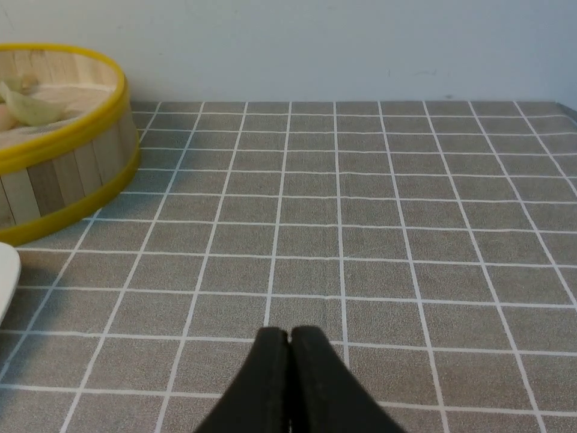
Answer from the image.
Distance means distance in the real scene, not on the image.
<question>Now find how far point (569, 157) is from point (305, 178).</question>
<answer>It comes to 8.7 in.</answer>
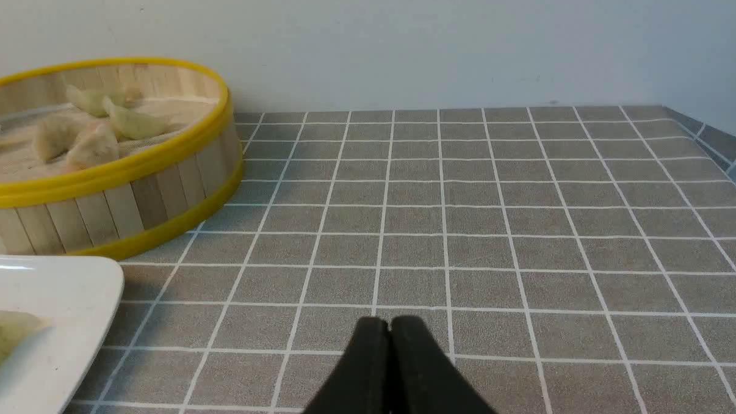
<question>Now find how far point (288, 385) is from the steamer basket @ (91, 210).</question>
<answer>It comes to 6.5 in.</answer>
